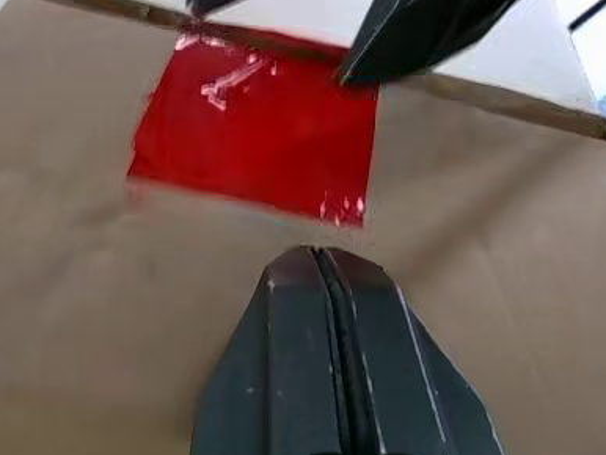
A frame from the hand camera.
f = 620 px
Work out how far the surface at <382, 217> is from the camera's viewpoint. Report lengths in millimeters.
113 mm.
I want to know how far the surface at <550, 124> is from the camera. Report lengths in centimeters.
14.0 cm.
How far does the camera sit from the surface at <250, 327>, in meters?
0.077 m.
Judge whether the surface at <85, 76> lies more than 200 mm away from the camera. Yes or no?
No.
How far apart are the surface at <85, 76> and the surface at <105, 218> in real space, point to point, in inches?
1.5 in.
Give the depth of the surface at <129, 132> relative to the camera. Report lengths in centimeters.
11.6 cm.
